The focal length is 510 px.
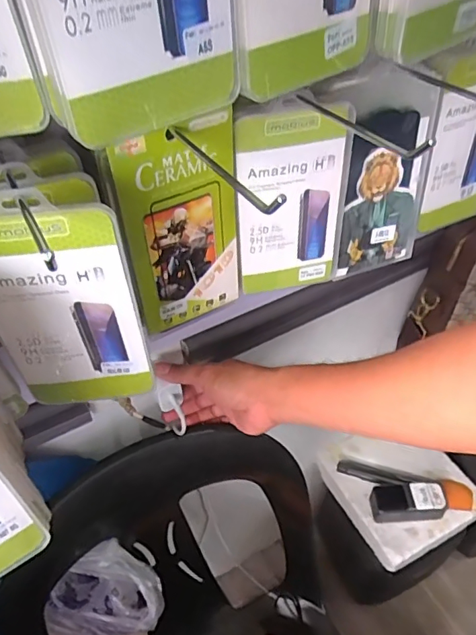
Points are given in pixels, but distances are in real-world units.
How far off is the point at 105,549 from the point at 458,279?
562mm

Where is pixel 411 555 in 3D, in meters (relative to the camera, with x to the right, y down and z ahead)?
(0.311, 0.426, 0.911)

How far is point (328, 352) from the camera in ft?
2.789

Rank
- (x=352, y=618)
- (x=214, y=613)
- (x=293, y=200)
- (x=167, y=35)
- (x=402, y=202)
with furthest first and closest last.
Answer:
(x=352, y=618)
(x=214, y=613)
(x=402, y=202)
(x=293, y=200)
(x=167, y=35)

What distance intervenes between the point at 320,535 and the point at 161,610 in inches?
27.23

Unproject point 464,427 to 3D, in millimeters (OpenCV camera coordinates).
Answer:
(169, 82, 379)

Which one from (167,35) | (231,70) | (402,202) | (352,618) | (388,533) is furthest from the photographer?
(352,618)

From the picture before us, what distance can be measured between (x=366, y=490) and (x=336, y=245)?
2.294 ft

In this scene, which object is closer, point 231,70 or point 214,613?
point 231,70

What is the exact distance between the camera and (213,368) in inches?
21.18

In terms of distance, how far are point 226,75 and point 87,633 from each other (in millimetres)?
630

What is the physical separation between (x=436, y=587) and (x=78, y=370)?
113.9 cm

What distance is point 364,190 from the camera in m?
0.435

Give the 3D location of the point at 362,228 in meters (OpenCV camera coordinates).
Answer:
(0.113, -0.081, 0.460)

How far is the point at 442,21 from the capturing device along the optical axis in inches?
11.62

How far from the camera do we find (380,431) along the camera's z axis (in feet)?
1.418

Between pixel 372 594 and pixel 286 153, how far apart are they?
1108 mm

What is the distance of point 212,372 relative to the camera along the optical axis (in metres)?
0.538

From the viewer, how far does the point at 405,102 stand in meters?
0.409

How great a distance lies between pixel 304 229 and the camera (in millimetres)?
429

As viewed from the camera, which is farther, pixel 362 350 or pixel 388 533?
pixel 388 533

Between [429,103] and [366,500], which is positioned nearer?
[429,103]

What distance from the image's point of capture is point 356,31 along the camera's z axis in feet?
0.939
